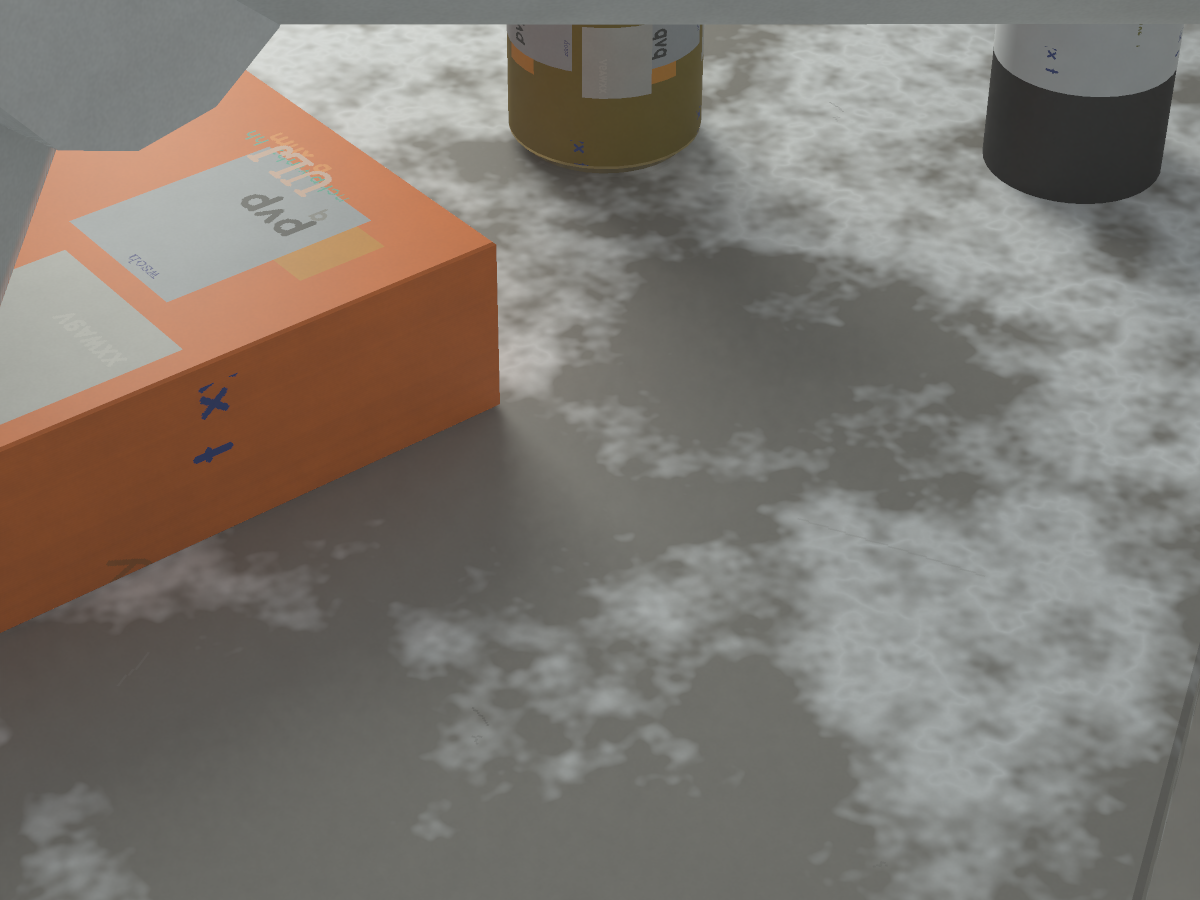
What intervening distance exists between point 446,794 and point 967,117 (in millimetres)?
371

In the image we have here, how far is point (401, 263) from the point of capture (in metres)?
0.705

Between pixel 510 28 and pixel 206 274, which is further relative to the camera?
pixel 510 28

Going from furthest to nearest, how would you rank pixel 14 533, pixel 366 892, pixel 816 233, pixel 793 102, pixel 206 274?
pixel 793 102 > pixel 816 233 > pixel 206 274 > pixel 14 533 > pixel 366 892

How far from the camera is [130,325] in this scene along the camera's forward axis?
68.0 cm

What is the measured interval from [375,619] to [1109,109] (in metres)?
0.308

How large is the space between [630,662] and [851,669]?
5.7 cm

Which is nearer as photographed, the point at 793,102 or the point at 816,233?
the point at 816,233

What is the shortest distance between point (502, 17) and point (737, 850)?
250mm

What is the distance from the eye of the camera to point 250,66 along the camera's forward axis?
913mm

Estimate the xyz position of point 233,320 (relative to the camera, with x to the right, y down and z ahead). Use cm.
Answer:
(-9.8, -3.5, 68.3)

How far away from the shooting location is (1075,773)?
62.7cm

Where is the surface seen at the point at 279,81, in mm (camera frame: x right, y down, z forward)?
(-114, -131, 904)

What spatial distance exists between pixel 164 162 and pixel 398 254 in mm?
87

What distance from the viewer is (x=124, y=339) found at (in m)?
0.675

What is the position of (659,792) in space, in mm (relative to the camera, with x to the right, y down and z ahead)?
(14, 83, 621)

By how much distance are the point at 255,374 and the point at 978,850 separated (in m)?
0.227

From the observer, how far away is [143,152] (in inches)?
29.64

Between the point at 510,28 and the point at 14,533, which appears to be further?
the point at 510,28

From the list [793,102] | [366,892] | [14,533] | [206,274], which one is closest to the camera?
[366,892]

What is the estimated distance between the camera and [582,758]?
0.631 metres

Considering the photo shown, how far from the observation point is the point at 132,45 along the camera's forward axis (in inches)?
15.41

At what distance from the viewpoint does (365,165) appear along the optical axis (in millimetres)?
748
